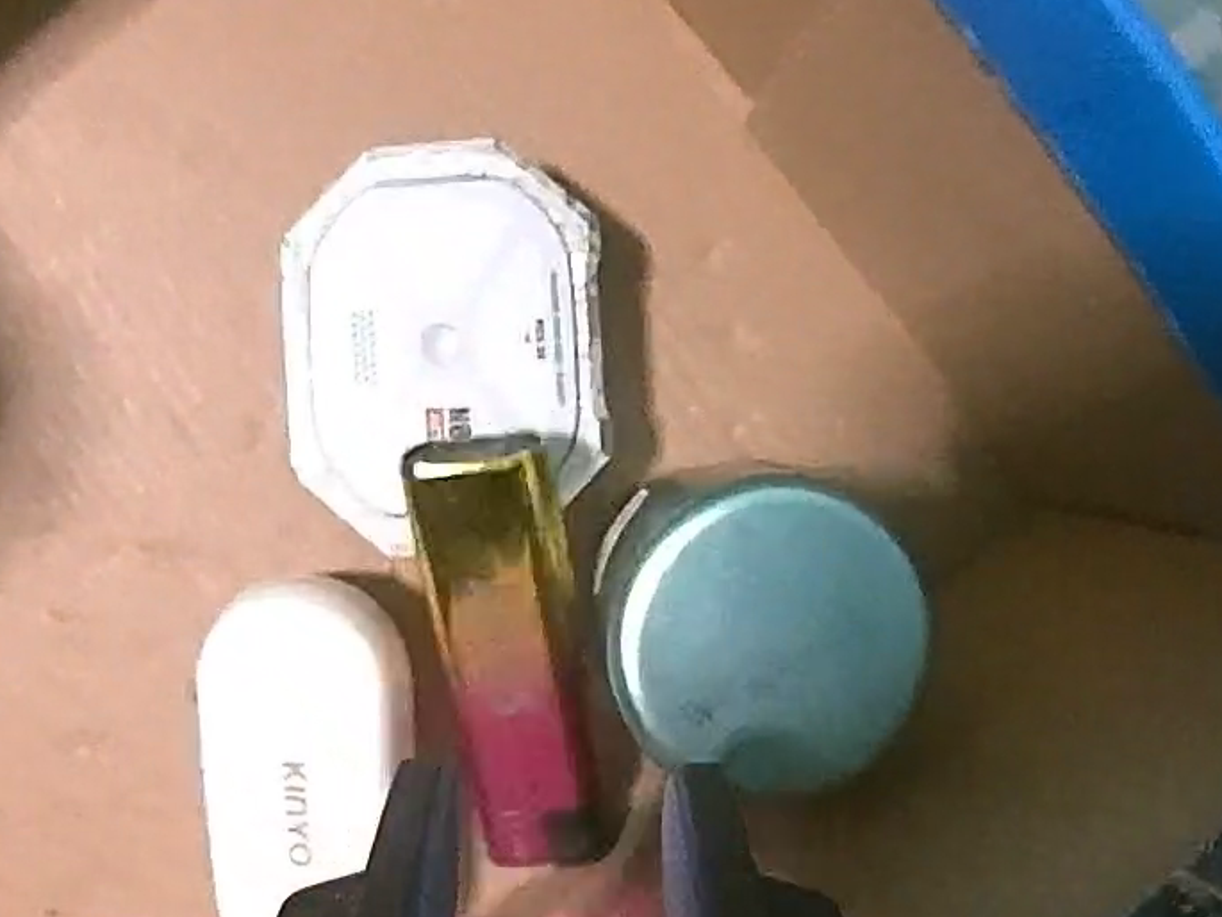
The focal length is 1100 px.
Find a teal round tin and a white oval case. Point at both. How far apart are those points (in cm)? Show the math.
Teal round tin: pixel (767, 637), depth ~ 13.3 cm
White oval case: pixel (295, 744), depth ~ 17.0 cm
Offset across the image ~ 7.1 cm
Depth offset = 17.0 - 13.3 = 3.7 cm
Distance = sqrt(offset across the image**2 + depth offset**2) = sqrt(7.1**2 + 3.7**2) = 8.0 cm
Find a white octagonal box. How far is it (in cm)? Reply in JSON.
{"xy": [446, 334], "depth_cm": 17.1}
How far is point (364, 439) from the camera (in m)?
0.172
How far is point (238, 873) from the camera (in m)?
0.172
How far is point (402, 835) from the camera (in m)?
0.102
